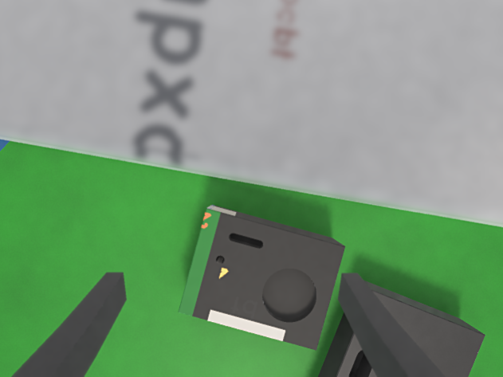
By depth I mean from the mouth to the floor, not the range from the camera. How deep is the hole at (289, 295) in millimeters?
4

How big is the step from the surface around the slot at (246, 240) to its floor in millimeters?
7

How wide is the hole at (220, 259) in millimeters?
5

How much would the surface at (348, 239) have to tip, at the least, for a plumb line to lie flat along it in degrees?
90

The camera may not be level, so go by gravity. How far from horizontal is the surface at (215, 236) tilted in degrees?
0

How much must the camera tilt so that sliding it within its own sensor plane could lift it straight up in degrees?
89

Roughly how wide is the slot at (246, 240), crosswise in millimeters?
5

